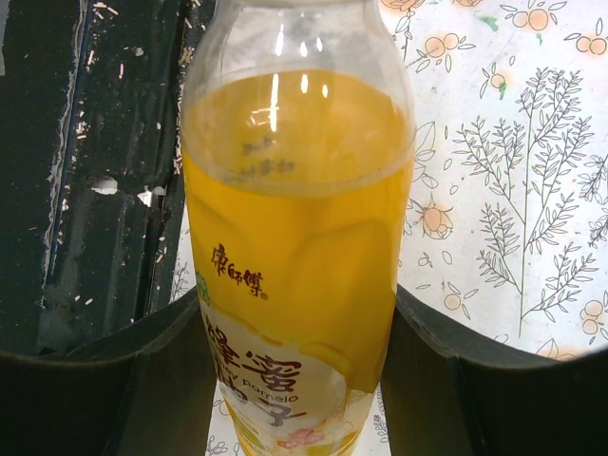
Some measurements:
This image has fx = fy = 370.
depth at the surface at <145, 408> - 6.9 cm
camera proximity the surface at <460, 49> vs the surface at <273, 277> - the surface at <273, 277>
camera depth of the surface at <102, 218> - 24.1 cm
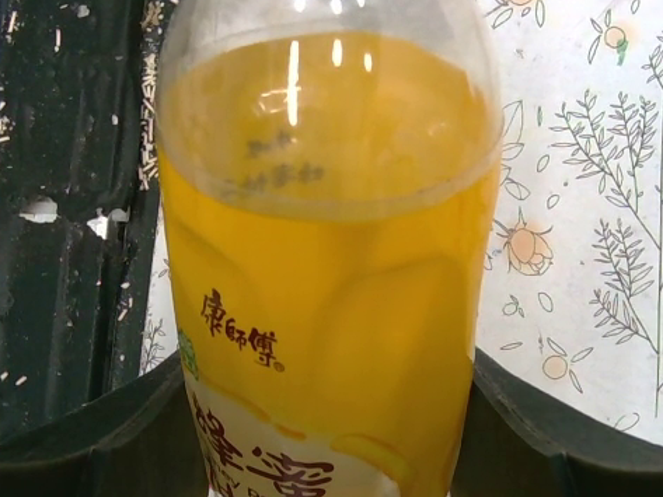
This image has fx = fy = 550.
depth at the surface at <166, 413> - 9.5 cm
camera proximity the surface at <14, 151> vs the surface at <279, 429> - the surface at <279, 429>
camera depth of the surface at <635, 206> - 21.2 cm
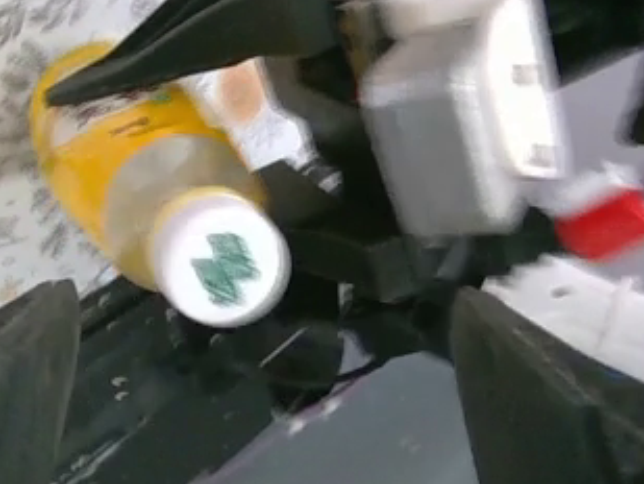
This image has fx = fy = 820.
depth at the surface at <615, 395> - 9.7 cm
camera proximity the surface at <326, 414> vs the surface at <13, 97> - the surface at <13, 97>
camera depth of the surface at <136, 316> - 45.1 cm
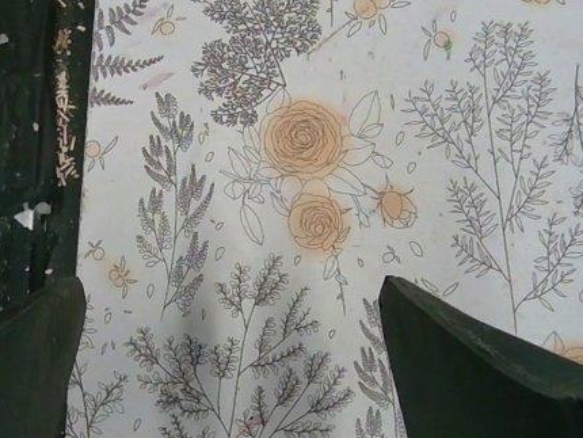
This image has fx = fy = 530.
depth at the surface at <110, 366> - 23.8 cm
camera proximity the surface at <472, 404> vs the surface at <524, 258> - the surface at <472, 404>
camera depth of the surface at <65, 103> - 27.2 cm
